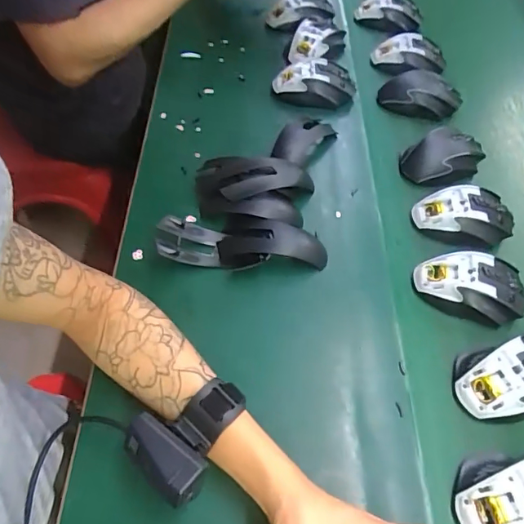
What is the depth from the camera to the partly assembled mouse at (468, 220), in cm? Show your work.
Edges: (411, 209), (514, 225)
True span across the line of sight: about 12.5 cm
Apparent span = sqrt((514 - 411)^2 + (225 - 209)^2) = 104 px
Focal length: about 460 px
Distance = focal length * true span / apparent span = 460 * 12.5 / 104 = 55.3 cm
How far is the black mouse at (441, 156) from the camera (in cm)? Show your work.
Edges: (399, 156), (485, 156)
True span across the line of sight: about 11.5 cm
Apparent span = 485 - 399 = 86 px
Distance = focal length * true span / apparent span = 460 * 11.5 / 86 = 61.5 cm
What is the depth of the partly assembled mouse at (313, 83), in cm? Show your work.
Edges: (271, 82), (355, 92)
True span across the line of sight: about 12.3 cm
Apparent span = sqrt((355 - 271)^2 + (92 - 82)^2) = 85 px
Distance = focal length * true span / apparent span = 460 * 12.3 / 85 = 66.6 cm
